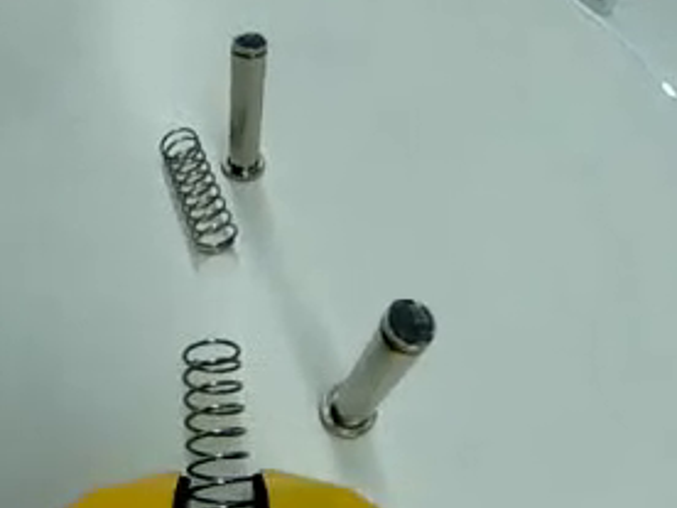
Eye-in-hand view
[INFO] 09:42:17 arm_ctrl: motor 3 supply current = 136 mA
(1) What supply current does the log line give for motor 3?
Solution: The log gives a supply current of 136 mA for motor 3.
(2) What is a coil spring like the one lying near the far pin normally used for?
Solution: It is normally used to push back when squeezed, storing energy or absorbing shock.
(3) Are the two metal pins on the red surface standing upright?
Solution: The two metal pins are standing upright, but the surface is white or pale grey, not red.
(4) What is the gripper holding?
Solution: It is holding a metal coil spring between its black fingertips.
(5) How far back from the lens is point x=580, y=133?
Solution: ~10.4 inches
(6) For this image, is the loose spring seen at x=197, y=185 less than 4 inches away from the camera? Answer yes or no.
Solution: No
